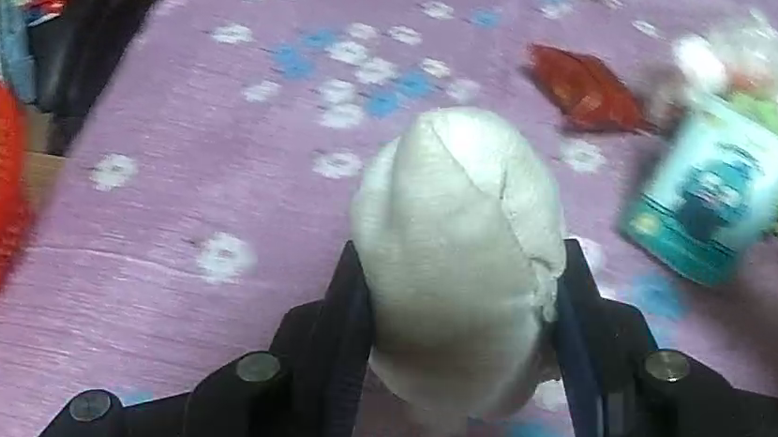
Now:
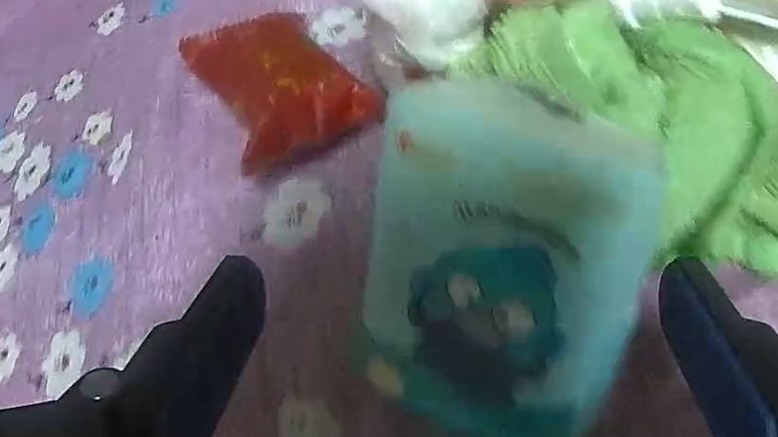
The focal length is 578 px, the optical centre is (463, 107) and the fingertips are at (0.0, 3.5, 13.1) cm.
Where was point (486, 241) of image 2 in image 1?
[727, 160]
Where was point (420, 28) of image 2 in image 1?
[697, 86]
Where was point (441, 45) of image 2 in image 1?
[703, 98]
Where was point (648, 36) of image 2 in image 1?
out of view
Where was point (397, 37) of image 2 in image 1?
[685, 86]
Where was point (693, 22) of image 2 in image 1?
out of view
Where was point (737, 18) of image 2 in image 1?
out of view
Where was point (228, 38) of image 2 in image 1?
[564, 56]
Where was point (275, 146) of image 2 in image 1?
[588, 120]
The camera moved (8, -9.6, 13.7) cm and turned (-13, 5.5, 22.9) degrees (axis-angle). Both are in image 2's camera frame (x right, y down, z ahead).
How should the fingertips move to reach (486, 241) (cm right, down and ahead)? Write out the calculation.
Same point in image 1: (727, 160)
Lens distortion: large, but it mostly cancels out here
With the camera's turn undone = (727, 160) rotated by (13, -5.5, -22.9) degrees = (643, -63)
Disparity in y = -63 - 241 = -304 px
Pixels from centre = -63 - 107 = -170 px
Depth = (focal length * move down - pixels from centre * move ahead) / disparity = (578 * (-9.6) - (-170) * 13.7) / (-304) = (-5548.8 - (-2329)) / (-304) = -3219.8 / (-304) = 10.6 cm
Right of the camera = (x - centre x) * depth / focal length = (486 - 463) * 10.6 / 578 = 0.4 cm
Down from the camera = (y - centre y) * depth / focal length = (241 - 107) * 10.6 / 578 = 2.5 cm
Offset = (right, down, depth) - fingertips = (0.4, 2.5, 10.6) - (0.0, 3.5, 13.1) = (0.4, -1.0, -2.5) cm
If I closed now, would that point be between the fingertips? maybe
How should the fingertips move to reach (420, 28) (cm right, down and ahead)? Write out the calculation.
Same point in image 1: (697, 86)
Lens distortion: too large to triangulate
Estimated depth: about 14.4 cm
Right of the camera = (x - centre x) * depth / focal length = (420 - 463) * 14.4 / 578 = -1.1 cm
Down from the camera = (y - centre y) * depth / focal length = (28 - 107) * 14.4 / 578 = -2.0 cm
Offset = (right, down, depth) - fingertips = (-1.1, -2.0, 14.4) - (0.0, 3.5, 13.1) = (-1.1, -5.5, 1.3) cm
If I closed now, would that point be between the fingertips? no
